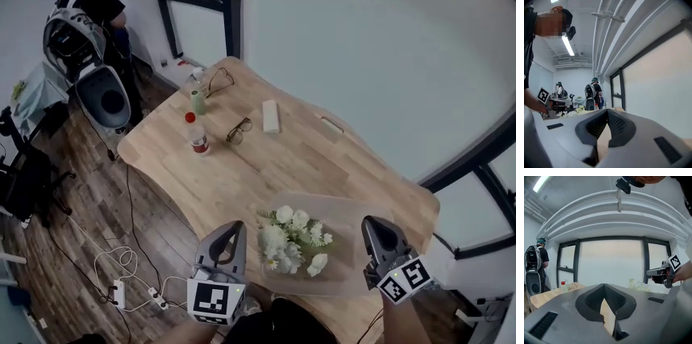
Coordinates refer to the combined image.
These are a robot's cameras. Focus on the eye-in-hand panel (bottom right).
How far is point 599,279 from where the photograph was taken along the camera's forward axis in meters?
1.05

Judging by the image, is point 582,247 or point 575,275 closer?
point 575,275

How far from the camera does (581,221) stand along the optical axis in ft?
2.66

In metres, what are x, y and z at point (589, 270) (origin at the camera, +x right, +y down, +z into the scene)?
(-0.426, 0.240, 1.095)

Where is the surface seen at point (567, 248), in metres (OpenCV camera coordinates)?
(-1.244, -0.373, 1.232)

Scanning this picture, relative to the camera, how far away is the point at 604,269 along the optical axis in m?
1.06

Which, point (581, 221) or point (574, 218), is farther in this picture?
point (581, 221)

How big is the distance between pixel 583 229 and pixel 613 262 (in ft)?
3.05

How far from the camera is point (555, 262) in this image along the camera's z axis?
112.7cm

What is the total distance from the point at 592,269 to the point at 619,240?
92.0 centimetres

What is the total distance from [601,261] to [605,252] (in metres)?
0.22

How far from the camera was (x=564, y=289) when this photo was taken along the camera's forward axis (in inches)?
11.58

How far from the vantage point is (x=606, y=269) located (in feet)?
3.46

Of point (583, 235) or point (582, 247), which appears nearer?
point (583, 235)

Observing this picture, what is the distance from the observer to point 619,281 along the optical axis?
999 mm

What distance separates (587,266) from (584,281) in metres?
0.37

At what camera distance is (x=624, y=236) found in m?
1.04

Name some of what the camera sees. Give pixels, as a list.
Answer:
- flowers (638, 287)
